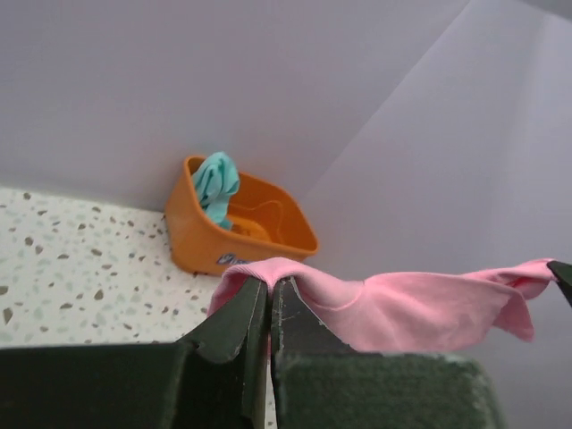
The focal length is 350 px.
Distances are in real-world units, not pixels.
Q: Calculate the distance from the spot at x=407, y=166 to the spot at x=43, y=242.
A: Around 87.4 centimetres, point to point.
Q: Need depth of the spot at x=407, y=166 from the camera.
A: Roughly 97.6 centimetres from the viewpoint.
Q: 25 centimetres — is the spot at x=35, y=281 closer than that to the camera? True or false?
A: false
